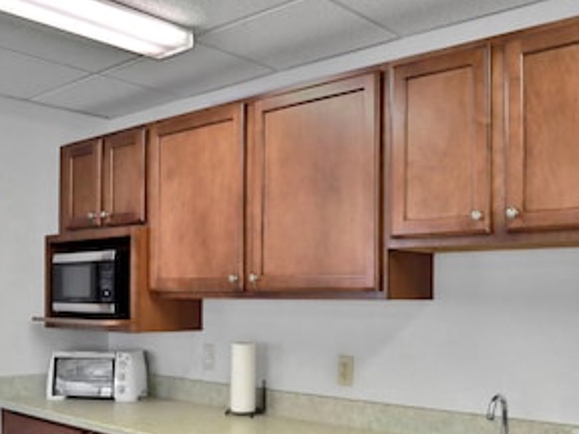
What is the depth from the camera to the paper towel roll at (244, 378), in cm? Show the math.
Edge pixels: (243, 342), (242, 415)
Actual size parallel to the image plane ~ 32.4 cm
Size in pixels = sqrt((243 - 242)**2 + (415 - 342)**2) = 73 px
Focal length ~ 710 px
Depth = focal length * actual size / size in pixels = 710 * 32.4 / 73 = 315.1 cm
